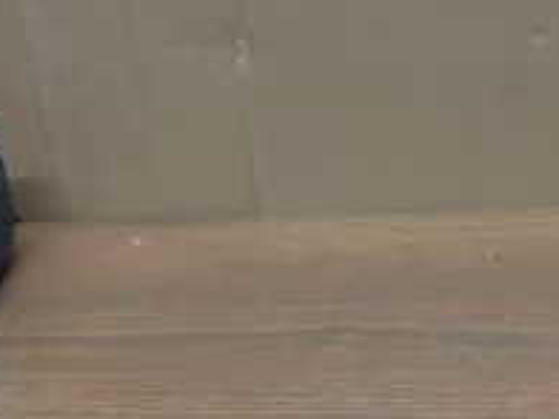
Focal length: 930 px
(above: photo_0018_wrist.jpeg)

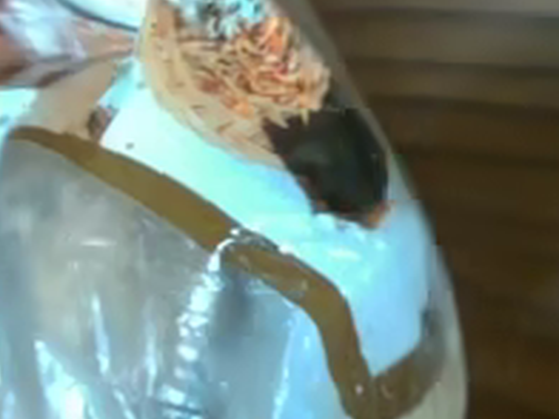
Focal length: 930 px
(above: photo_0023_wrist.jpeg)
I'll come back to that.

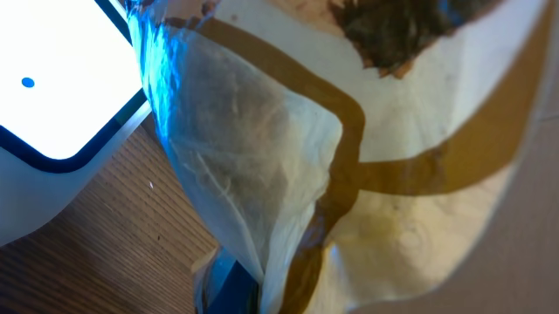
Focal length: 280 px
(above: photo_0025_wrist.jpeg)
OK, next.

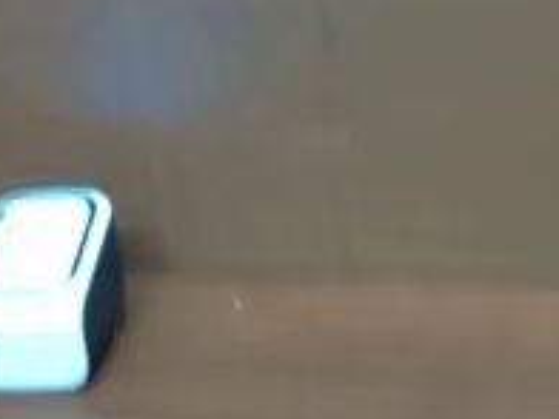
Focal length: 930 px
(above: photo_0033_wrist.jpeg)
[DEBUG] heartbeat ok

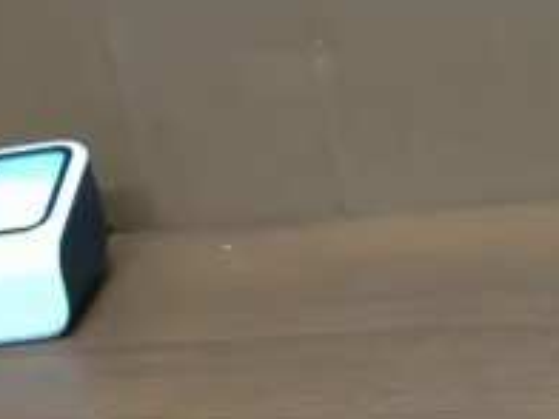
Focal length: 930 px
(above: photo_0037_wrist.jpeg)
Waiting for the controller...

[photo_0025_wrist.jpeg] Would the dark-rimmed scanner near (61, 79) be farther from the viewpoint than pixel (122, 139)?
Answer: No
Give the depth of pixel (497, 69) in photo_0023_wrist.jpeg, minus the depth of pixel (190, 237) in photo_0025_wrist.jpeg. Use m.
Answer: -0.127 metres
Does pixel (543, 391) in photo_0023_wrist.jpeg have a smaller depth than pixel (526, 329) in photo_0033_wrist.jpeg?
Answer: Yes
